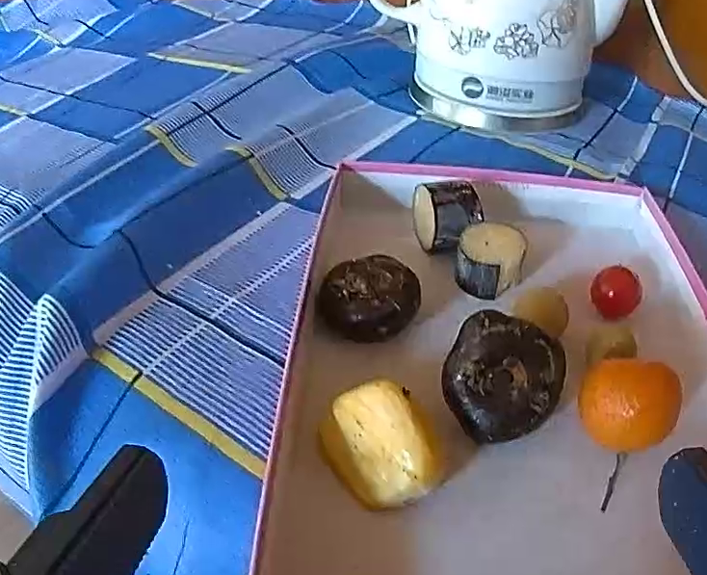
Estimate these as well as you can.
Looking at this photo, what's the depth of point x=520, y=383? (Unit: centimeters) 21.2 centimeters.
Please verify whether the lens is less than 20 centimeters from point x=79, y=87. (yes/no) no
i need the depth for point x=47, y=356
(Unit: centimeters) Roughly 23.6 centimeters from the viewpoint.
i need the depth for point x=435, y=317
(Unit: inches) Depth: 10.8 inches.
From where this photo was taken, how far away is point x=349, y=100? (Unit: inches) Around 18.0 inches.
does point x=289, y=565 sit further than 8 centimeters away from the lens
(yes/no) yes
